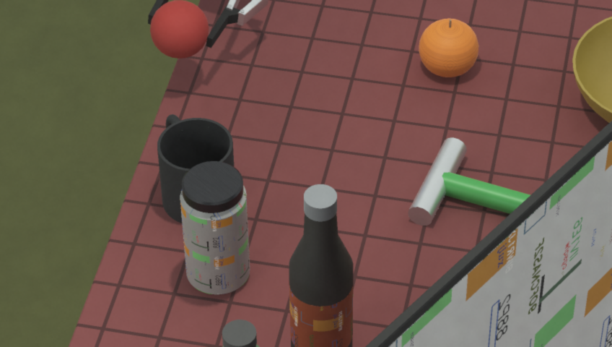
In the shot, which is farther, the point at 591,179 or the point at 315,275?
the point at 315,275

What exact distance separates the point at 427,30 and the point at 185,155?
1.039 ft

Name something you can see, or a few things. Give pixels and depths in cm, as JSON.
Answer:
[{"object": "jar", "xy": [215, 228], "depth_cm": 187.0}]

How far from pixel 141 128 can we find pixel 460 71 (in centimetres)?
101.8

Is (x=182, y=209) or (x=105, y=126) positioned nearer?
(x=182, y=209)

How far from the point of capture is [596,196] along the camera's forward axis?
59.10 inches

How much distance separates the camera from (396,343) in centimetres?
133.7

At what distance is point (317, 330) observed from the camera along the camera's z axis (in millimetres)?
1809

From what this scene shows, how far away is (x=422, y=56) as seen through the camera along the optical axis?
84.59 inches

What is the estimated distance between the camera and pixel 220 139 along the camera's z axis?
2015 mm

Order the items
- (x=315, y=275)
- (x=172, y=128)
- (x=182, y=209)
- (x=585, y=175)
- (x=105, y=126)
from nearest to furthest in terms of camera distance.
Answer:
(x=585, y=175), (x=315, y=275), (x=182, y=209), (x=172, y=128), (x=105, y=126)

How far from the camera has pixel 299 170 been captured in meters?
2.07

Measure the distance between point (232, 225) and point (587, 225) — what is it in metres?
0.46

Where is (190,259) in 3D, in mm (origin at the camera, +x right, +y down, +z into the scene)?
(-115, 85, 1919)

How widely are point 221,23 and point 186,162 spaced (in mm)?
167

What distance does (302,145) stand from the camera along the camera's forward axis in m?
2.10

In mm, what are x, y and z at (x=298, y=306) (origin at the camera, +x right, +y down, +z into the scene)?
(-7, 124, 1799)

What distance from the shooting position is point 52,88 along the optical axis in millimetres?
3132
